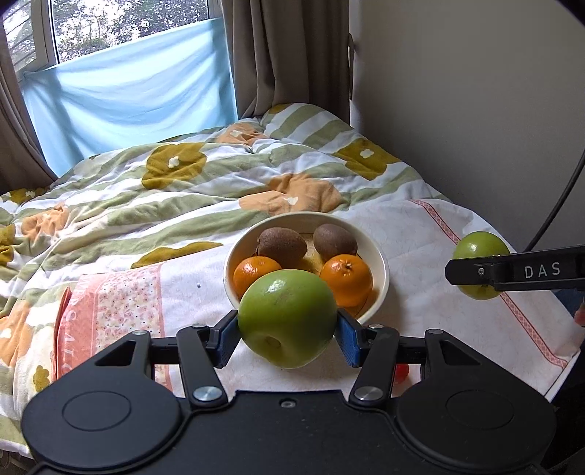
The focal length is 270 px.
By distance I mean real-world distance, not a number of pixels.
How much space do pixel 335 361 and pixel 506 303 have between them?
0.913ft

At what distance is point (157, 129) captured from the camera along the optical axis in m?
1.25

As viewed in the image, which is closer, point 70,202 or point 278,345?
point 278,345

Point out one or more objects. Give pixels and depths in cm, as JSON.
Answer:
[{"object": "green apple", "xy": [288, 318], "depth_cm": 12.6}, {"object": "cream bowl", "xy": [380, 281], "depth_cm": 31.2}, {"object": "wall", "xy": [475, 110], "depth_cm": 66.0}, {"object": "flowered quilt", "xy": [183, 190], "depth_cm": 82.4}]

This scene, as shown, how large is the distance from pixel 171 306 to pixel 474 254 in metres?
0.34

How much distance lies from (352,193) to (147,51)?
125.0 cm

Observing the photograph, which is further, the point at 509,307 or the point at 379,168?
the point at 379,168

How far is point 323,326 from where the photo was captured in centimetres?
13.1

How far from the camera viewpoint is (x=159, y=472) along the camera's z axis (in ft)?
0.11

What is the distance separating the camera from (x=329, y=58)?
3.720 ft

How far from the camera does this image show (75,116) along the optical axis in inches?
38.96

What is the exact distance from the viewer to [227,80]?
122.0 centimetres

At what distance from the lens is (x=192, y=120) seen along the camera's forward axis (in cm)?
130.6

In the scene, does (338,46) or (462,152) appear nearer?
(462,152)

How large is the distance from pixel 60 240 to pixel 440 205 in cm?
106.4

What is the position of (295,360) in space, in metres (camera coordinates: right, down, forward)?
(0.004, 0.055, 0.133)

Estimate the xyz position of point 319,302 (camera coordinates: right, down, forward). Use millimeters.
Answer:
(15, 24, 133)

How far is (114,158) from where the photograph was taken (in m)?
0.95
